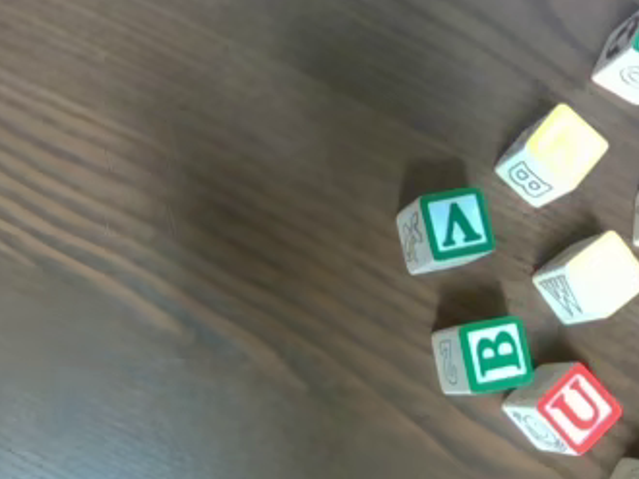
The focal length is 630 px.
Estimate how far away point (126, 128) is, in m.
0.30
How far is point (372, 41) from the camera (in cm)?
31.3
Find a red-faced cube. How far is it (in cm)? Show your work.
Position in the image: (562, 410)
Opposite edges: (531, 438), (595, 379)
Apparent size = √((595 − 531)² + (438 − 379)²) = 87 px
Physical size ≈ 3.8 cm
Distance from the camera = focal length × physical size / apparent size = 630 × 3.8 / 87 = 27.5 cm
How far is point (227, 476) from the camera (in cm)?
28.8
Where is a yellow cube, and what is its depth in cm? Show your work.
Position in the image: (548, 159)
Opposite edges: (525, 133), (580, 182)
Apparent size = √((580 − 525)² + (182 − 133)²) = 74 px
Physical size ≈ 3.3 cm
Distance from the camera = focal length × physical size / apparent size = 630 × 3.3 / 74 = 28.1 cm
